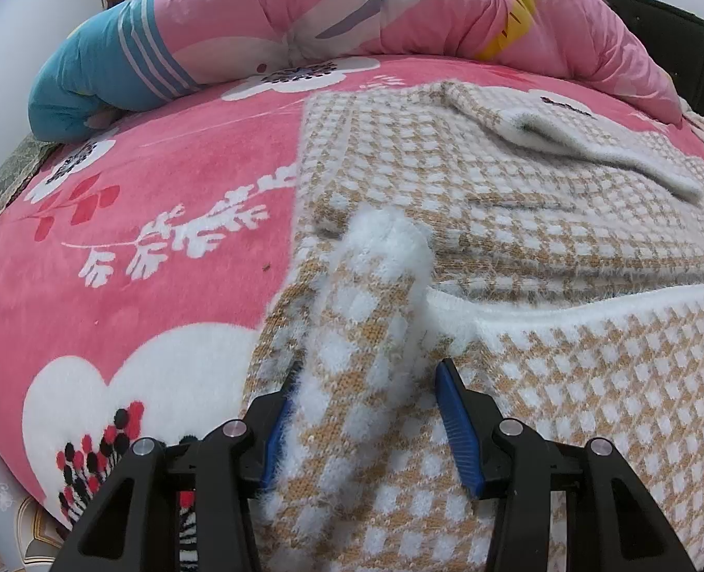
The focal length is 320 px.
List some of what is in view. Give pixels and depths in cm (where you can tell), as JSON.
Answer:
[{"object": "fuzzy tan-and-white checked sweater", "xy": [552, 209], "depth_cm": 14.0}, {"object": "rolled pink quilt", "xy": [371, 7]}, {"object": "pink flowered blanket", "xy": [174, 167], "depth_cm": 24.6}, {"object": "white cuff", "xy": [386, 235], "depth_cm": 9.6}]

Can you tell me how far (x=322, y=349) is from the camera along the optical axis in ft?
0.276

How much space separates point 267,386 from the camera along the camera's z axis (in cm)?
10.5

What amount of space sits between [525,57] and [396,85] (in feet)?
1.025

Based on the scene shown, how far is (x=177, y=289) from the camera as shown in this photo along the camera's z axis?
154 millimetres

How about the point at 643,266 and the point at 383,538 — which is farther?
the point at 643,266

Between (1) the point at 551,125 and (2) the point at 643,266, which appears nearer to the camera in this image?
(2) the point at 643,266

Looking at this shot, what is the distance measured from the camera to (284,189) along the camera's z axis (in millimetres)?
201

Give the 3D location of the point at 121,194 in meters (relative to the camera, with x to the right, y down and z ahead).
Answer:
(-0.220, -0.087, 0.235)

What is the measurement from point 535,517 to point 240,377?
113 millimetres

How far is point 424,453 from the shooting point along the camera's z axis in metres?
0.088

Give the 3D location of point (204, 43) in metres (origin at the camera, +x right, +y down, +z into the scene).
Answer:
(-0.239, -0.377, 0.351)

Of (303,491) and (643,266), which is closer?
(303,491)

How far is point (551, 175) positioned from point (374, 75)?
326 millimetres

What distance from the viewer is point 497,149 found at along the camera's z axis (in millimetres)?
172

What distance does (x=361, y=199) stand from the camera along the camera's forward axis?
0.135 meters

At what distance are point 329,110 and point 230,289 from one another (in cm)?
14.2

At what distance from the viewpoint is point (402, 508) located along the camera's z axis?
7.7cm
